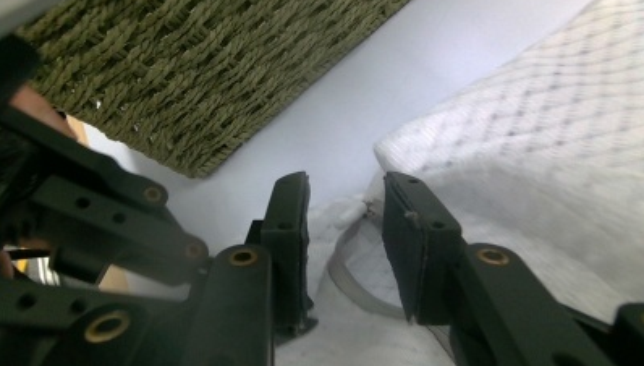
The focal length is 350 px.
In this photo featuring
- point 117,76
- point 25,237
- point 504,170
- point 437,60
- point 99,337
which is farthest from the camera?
point 437,60

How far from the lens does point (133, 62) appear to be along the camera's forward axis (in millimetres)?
143

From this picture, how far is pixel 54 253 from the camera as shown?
0.333 ft

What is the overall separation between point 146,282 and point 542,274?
19.4 centimetres

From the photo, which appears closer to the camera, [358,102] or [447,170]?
[447,170]

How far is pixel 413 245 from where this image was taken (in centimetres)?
7.8

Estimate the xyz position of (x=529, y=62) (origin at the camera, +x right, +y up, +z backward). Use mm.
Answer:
(92, 53, -155)

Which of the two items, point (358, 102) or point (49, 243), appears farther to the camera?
point (358, 102)

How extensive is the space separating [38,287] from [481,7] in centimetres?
20.5

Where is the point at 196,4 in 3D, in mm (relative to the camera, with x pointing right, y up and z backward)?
(-51, 73, -140)

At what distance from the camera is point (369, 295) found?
14.7 cm

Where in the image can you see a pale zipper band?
[350,287]

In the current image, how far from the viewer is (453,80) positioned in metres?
0.17

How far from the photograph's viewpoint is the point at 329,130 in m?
0.19

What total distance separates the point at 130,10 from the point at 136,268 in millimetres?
95

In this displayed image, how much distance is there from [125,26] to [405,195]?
123mm

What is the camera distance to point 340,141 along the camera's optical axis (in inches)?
7.18

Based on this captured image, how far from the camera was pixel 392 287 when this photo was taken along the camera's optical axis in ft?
0.47
